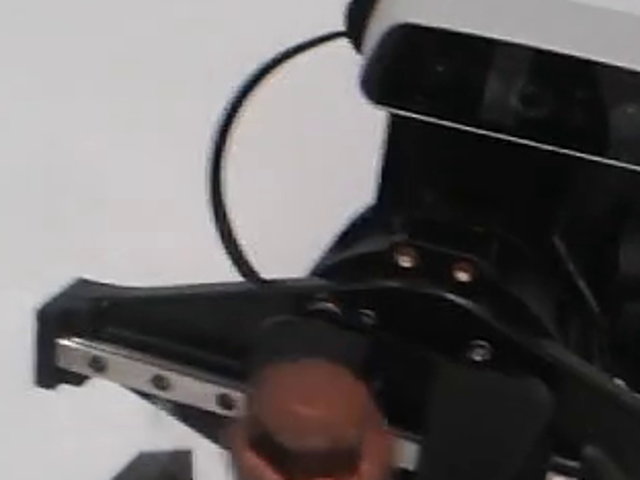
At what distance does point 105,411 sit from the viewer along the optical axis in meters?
0.65

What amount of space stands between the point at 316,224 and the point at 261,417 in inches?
20.57

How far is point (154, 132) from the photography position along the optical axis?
66.6cm

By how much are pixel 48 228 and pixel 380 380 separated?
1.702 feet

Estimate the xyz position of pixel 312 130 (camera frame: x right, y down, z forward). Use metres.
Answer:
(-0.005, -0.073, 0.670)

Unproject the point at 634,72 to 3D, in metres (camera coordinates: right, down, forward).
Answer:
(0.060, -0.032, 0.191)

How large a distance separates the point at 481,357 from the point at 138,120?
490 mm

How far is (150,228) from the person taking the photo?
695 mm

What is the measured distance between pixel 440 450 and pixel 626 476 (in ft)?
0.29

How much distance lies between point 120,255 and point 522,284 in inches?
20.37

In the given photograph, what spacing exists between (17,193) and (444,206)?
50.2cm

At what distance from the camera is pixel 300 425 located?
178mm

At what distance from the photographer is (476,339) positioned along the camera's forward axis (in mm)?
207

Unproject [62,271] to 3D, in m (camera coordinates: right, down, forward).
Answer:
(-0.175, 0.022, 0.704)

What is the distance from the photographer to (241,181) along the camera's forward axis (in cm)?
68.5

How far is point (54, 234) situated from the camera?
27.28 inches

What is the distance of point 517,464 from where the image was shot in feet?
0.61

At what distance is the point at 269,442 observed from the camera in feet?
0.59
